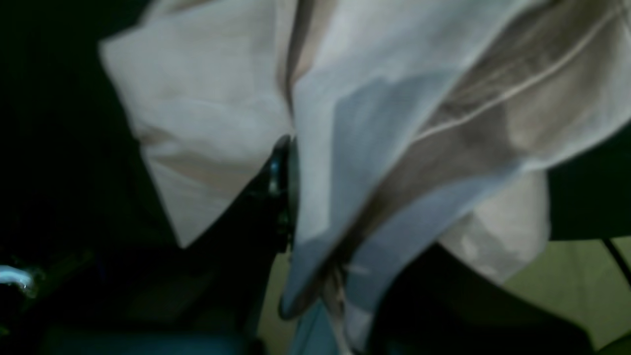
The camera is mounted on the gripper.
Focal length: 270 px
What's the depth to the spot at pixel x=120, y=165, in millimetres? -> Around 278 millimetres.
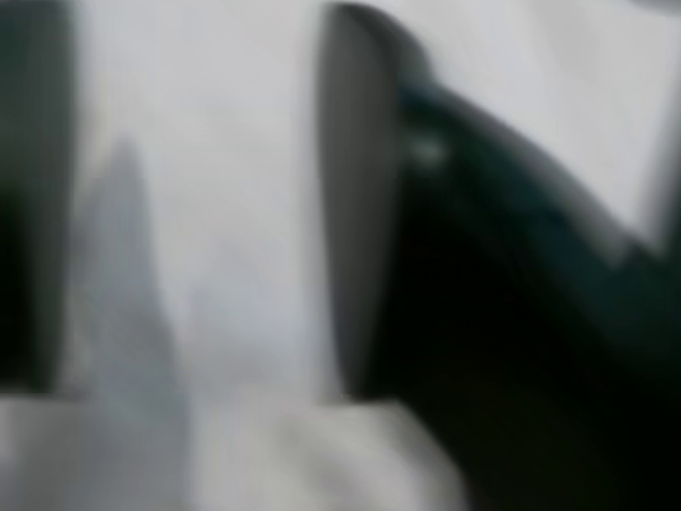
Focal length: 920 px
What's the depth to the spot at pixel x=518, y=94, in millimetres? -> Around 250 millimetres.
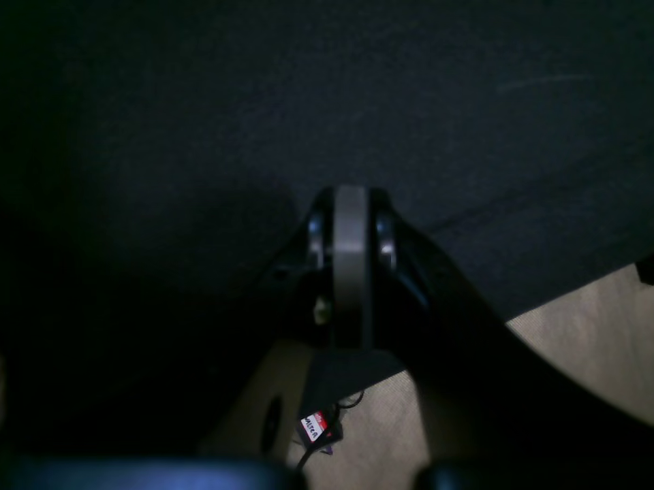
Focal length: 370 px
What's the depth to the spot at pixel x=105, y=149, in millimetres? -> Around 158 millimetres.
